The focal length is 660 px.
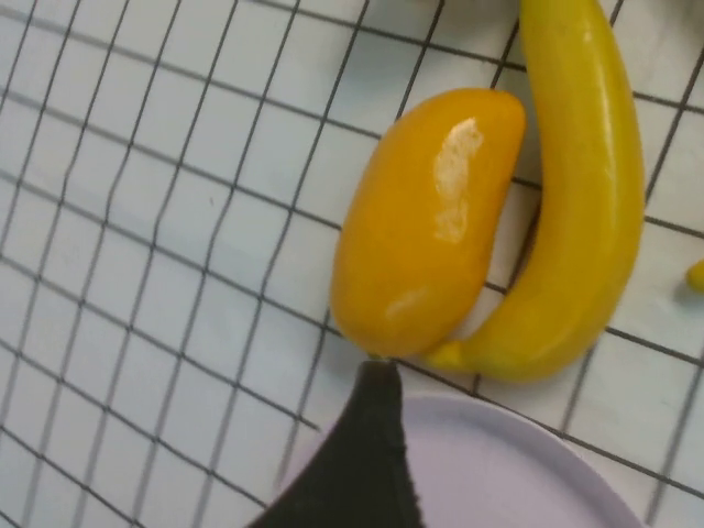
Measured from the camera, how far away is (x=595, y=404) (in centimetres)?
28.9

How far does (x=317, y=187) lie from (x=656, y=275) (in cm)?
17.3

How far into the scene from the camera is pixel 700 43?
28.0cm

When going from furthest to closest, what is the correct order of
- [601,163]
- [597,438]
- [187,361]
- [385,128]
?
[187,361] → [385,128] → [597,438] → [601,163]

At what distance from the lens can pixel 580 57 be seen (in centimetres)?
25.1

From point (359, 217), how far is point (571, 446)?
137mm

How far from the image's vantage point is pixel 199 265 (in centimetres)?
39.6

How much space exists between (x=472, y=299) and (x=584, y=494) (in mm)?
101

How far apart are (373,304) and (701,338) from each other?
5.25 inches

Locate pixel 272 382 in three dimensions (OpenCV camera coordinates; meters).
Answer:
(-0.042, 0.061, 0.368)

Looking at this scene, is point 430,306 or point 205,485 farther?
point 205,485

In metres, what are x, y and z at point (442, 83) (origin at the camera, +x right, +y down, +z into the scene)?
(0.047, -0.094, 0.331)

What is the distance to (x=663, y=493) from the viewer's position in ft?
0.905

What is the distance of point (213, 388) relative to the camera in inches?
15.26

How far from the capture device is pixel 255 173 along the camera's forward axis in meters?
0.380

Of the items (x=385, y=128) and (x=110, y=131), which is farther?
(x=110, y=131)

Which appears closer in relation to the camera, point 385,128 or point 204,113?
point 385,128

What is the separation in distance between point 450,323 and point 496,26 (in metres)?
0.147

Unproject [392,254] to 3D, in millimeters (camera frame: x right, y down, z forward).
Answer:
(18, -7, 267)

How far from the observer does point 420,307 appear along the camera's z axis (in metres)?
0.268

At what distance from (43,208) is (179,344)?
150mm

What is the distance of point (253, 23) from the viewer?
38.7 centimetres

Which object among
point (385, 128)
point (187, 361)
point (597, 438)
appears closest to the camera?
point (597, 438)
